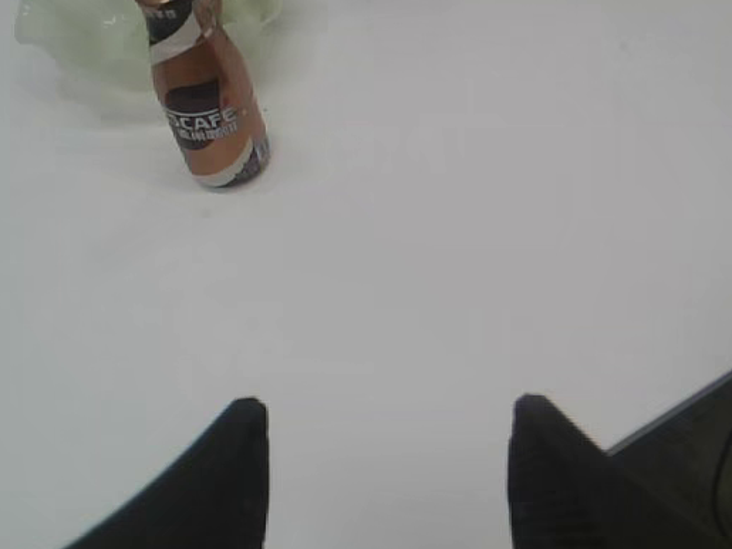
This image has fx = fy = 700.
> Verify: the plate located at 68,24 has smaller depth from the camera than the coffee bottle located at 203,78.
No.
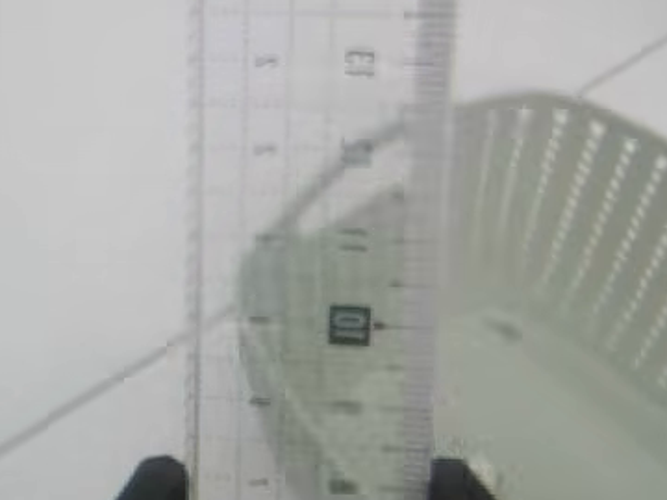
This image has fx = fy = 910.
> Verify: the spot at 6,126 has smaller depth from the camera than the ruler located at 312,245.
No.
